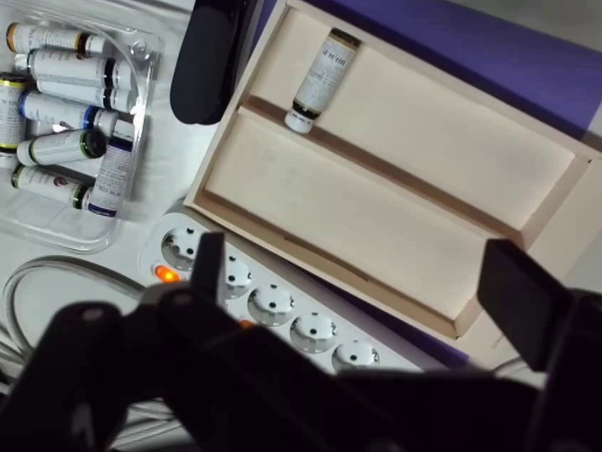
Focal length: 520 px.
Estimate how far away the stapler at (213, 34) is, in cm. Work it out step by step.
Actual span: about 3.7 cm
Endpoints: (187, 28), (239, 41)
Span in pixels = sqrt((239 - 187)^2 + (41 - 28)^2) = 54 px
Depth = focal length * actual span / span in pixels = 520 * 3.7 / 54 = 35.6 cm
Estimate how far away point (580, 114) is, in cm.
38.7
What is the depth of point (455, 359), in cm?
45.5
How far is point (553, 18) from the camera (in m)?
0.371
